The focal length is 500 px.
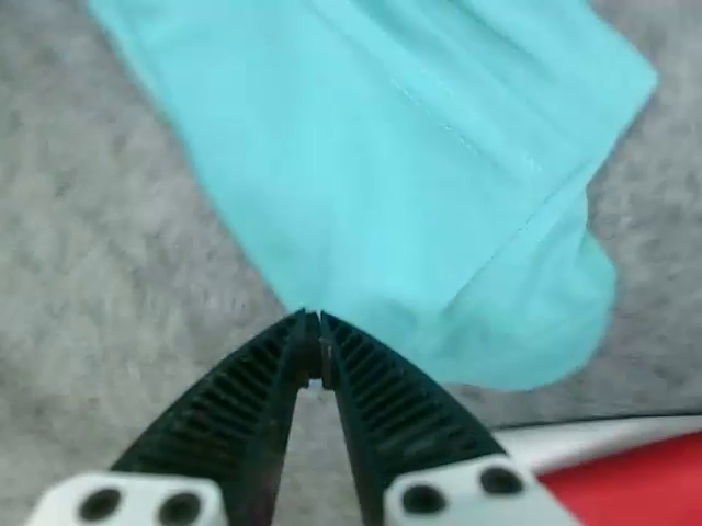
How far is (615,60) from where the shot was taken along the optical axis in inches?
5.43

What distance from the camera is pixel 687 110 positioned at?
143mm

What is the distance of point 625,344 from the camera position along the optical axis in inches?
7.22

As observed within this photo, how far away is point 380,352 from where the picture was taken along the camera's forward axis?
0.11 m

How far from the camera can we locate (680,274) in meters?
0.17

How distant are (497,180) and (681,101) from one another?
0.180 ft

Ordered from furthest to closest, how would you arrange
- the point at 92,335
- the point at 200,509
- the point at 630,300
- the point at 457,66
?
the point at 92,335
the point at 630,300
the point at 457,66
the point at 200,509

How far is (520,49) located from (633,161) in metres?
0.05

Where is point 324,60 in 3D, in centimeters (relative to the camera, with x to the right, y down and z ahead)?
(-0.6, -5.7, 14.6)

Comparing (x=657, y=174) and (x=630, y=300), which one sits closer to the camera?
(x=657, y=174)

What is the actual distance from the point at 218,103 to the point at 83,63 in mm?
41

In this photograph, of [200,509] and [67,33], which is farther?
[67,33]

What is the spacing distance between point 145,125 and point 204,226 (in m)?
0.04

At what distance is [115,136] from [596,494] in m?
0.20

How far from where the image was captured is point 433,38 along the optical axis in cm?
14.0

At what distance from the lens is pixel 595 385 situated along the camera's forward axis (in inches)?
7.62

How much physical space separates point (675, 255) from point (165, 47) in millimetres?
173

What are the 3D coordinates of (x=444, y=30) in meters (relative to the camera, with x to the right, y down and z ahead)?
(0.028, -0.063, 0.139)

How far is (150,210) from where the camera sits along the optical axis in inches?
6.79

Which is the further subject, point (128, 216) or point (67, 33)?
point (128, 216)

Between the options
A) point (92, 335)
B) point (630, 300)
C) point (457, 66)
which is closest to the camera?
point (457, 66)

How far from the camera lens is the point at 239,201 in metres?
0.16

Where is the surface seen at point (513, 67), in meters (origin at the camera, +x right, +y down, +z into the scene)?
(0.048, -0.053, 0.142)
